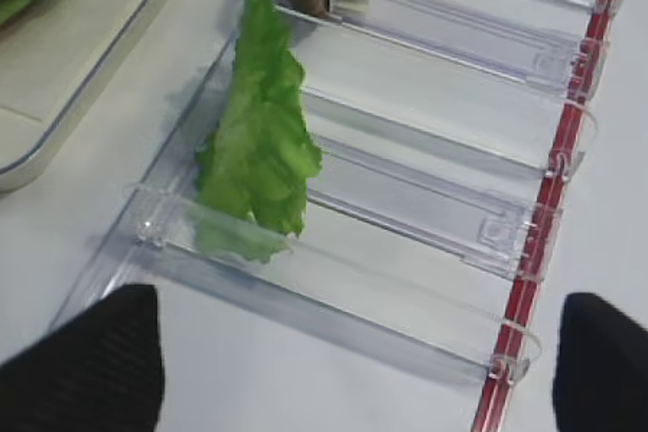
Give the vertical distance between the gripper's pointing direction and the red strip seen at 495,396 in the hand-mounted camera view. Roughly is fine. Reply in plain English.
About 13 cm down.
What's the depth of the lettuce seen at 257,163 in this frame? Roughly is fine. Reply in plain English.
The depth is 28 cm.
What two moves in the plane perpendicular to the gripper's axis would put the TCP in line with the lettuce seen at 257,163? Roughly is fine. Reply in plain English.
Shift 4 cm left and 3 cm down.
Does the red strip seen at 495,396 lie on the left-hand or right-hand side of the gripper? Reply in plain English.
Confirmed: right.
